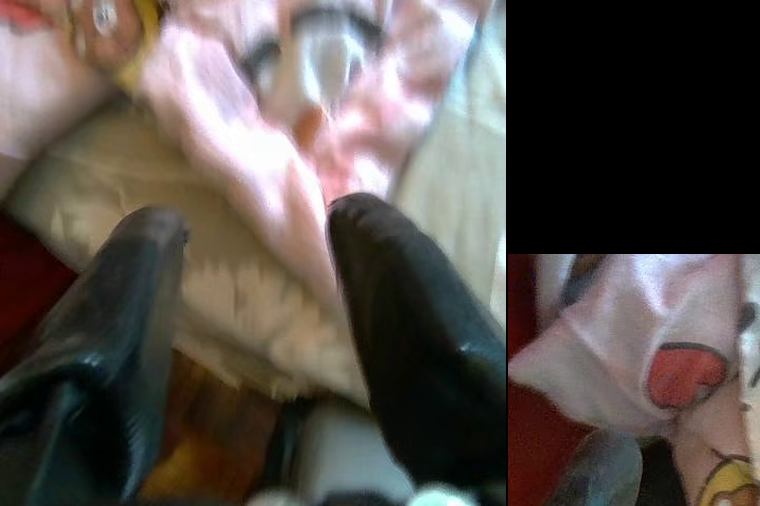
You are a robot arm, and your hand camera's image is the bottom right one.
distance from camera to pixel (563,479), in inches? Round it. 3 in
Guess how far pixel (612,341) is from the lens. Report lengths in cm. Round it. 31 cm
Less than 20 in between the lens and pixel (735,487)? Yes
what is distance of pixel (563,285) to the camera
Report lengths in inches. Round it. 13 in
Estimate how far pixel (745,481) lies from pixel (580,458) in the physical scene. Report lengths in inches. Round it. 9 in
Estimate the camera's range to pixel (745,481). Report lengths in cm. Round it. 30 cm
